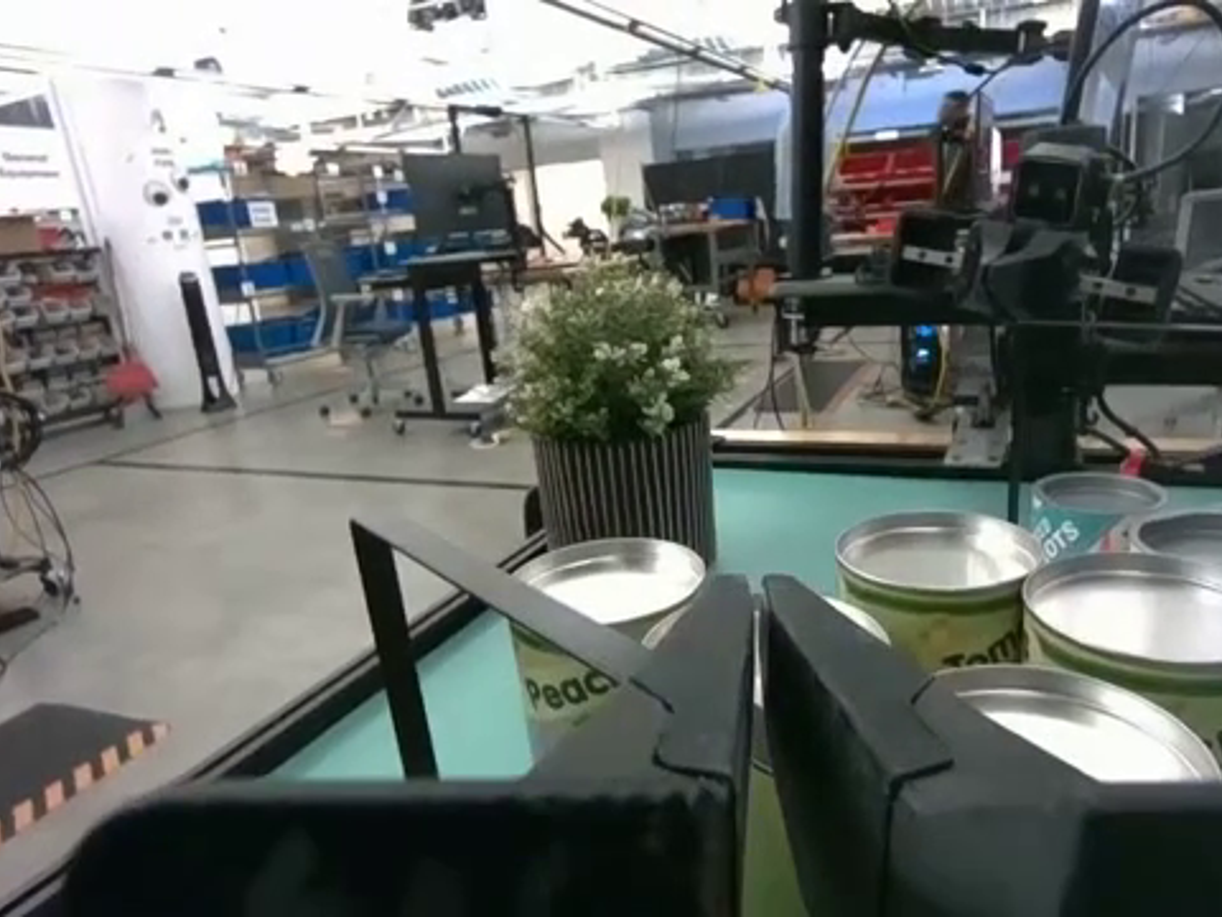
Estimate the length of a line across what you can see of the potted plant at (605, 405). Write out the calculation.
Actual span ≈ 13.6 cm
Edges: (511, 396), (706, 415)
Span in pixels = sqrt((706 - 511)^2 + (415 - 396)^2) = 196 px
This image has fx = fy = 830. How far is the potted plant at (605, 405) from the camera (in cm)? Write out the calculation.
Depth = focal length * actual span / span in pixels = 830 * 13.6 / 196 = 57.6 cm
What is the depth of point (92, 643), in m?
2.552
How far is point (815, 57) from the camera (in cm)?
114.9
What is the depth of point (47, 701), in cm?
224.0
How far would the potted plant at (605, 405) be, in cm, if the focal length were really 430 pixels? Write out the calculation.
Depth = focal length * actual span / span in pixels = 430 * 13.6 / 196 = 29.8 cm
